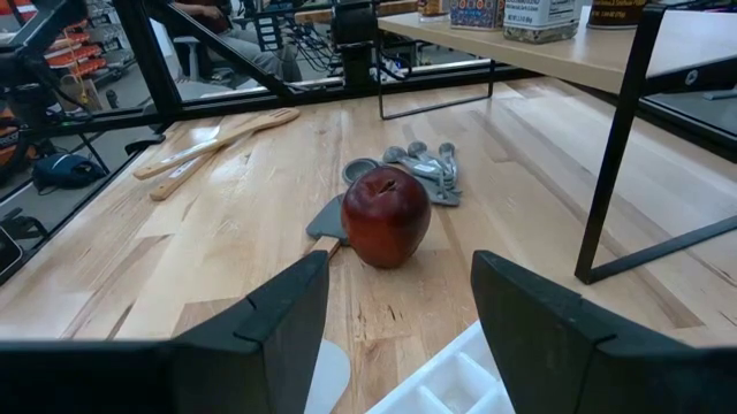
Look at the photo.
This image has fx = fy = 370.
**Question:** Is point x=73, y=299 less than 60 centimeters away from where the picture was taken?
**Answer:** Yes.

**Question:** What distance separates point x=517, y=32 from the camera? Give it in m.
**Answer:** It's roughly 0.312 meters from the lens.

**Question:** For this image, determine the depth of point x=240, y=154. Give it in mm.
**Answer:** The camera is 539 millimeters from point x=240, y=154.

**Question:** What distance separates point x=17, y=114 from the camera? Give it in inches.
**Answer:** Close to 27.2 inches.

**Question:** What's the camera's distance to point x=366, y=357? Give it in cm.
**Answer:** It's 23.3 centimeters away.

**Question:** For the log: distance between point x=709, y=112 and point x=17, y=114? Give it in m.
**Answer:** 1.088 meters or so.

